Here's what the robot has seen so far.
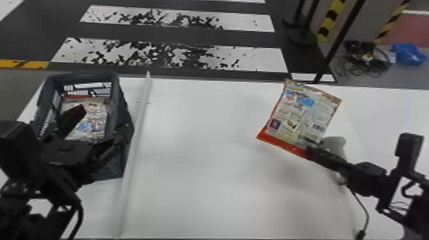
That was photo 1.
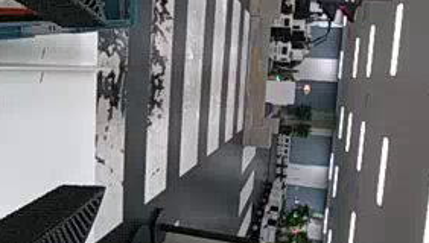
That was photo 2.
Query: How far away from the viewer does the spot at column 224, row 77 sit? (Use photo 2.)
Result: 4.75 m
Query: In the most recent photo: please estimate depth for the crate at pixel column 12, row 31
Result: 0.28 m
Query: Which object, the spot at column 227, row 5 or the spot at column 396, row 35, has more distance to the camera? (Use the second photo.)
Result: the spot at column 396, row 35
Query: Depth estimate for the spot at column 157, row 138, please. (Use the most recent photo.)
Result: 2.74 m
